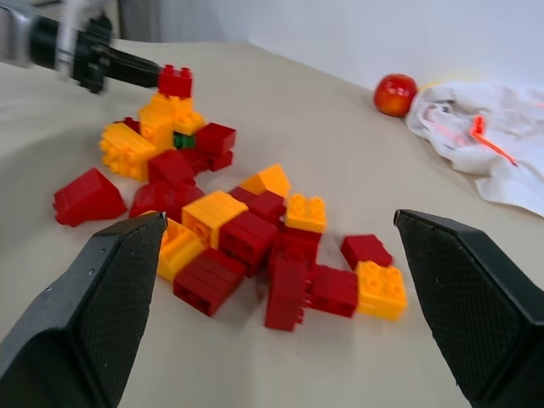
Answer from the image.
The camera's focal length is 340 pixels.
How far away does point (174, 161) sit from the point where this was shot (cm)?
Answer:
29.1 centimetres
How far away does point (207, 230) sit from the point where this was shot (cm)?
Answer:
22.4 centimetres
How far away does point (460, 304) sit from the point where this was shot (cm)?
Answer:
7.2 centimetres
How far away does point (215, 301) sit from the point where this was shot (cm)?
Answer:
19.6 centimetres
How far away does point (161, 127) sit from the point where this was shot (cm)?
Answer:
30.6 centimetres
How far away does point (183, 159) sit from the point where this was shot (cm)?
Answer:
29.9 centimetres
